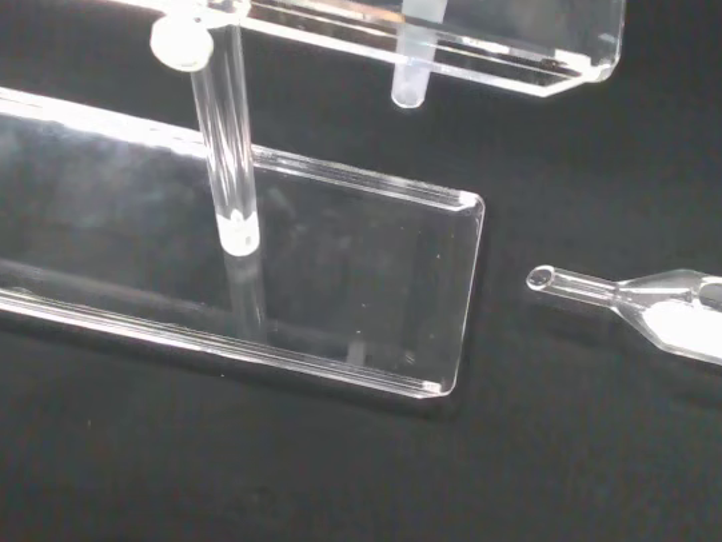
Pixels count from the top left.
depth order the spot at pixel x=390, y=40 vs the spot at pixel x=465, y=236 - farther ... the spot at pixel x=465, y=236
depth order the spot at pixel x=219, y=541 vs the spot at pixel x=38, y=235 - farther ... the spot at pixel x=38, y=235
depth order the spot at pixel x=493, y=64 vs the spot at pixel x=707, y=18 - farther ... the spot at pixel x=707, y=18
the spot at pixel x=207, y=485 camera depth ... 0.30 m
